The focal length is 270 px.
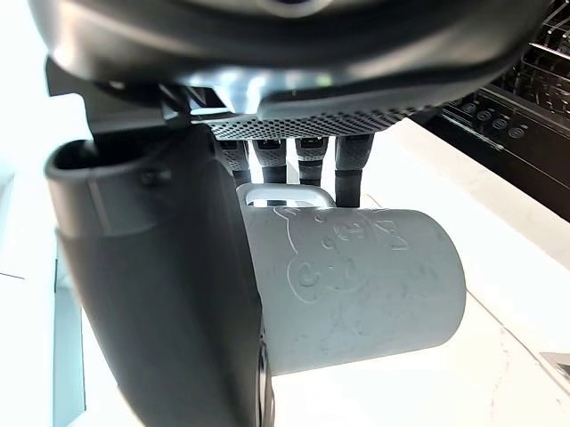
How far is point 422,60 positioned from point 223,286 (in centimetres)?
5.8

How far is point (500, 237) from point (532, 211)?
0.093m

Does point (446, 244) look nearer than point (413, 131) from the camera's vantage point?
Yes

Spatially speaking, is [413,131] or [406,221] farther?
[413,131]

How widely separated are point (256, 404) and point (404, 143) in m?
0.446

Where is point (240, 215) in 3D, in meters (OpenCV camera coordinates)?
(-0.013, 0.000, 0.070)

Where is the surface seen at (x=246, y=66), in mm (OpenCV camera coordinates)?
(-7, -26, 47)

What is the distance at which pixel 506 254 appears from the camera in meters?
0.399

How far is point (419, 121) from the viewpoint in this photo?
0.460 m

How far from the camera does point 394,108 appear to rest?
0.060 m

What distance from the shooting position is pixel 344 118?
7.6 cm

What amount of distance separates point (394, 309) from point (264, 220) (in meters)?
0.056

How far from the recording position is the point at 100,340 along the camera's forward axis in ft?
0.160

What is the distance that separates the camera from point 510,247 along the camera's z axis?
371 millimetres

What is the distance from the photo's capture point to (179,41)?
43 mm

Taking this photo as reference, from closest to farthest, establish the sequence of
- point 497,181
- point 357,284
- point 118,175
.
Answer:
point 118,175 → point 357,284 → point 497,181

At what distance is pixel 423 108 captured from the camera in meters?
0.065
